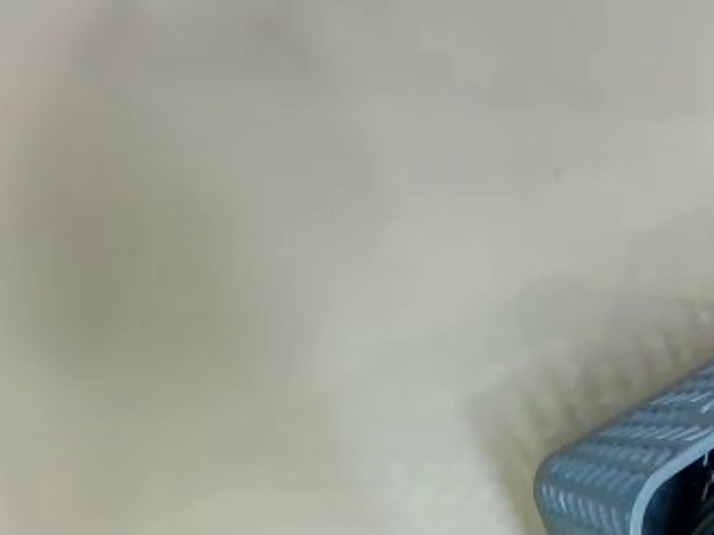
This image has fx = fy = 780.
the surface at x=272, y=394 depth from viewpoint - 351 millimeters.
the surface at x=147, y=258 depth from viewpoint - 352 millimeters.
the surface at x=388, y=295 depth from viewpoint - 364 millimeters.
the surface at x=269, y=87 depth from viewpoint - 370 millimeters.
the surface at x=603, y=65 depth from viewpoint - 395 millimeters.
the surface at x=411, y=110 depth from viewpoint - 377 millimeters.
